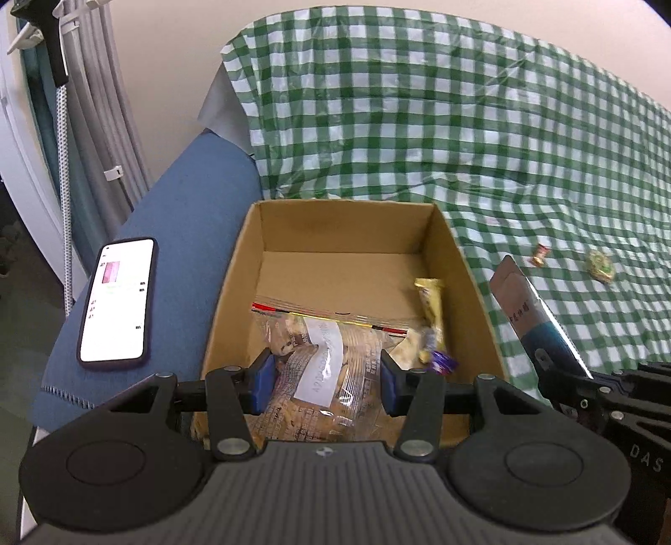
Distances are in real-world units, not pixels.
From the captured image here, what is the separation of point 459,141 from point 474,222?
0.188m

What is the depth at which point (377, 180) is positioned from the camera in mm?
662

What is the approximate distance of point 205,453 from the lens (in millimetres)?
57

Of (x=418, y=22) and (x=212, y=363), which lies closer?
(x=212, y=363)

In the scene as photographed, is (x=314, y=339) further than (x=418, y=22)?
No

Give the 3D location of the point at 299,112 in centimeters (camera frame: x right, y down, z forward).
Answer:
(-5.4, -33.3, 55.3)

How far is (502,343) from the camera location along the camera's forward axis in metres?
0.415

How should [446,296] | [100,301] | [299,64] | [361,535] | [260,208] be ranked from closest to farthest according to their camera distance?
1. [361,535]
2. [100,301]
3. [446,296]
4. [260,208]
5. [299,64]

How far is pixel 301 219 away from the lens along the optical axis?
0.467 m

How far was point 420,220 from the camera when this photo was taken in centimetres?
45.8

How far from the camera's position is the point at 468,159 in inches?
24.10

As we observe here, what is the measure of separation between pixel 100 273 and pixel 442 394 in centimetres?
34.2

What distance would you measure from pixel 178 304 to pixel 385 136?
0.540 metres

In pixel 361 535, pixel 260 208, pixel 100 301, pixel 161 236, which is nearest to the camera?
pixel 361 535

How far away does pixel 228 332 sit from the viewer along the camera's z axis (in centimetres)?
32.7

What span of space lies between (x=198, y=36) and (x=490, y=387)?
3.100ft

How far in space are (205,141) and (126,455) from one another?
0.629 m

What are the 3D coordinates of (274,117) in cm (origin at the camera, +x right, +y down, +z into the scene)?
(-10.1, -31.4, 53.7)

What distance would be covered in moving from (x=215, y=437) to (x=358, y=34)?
705 mm

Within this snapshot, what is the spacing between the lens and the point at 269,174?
0.554 m

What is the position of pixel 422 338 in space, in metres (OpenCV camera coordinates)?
(0.120, 0.073, 0.374)

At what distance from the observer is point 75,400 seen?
0.627 feet

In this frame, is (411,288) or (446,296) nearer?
(446,296)
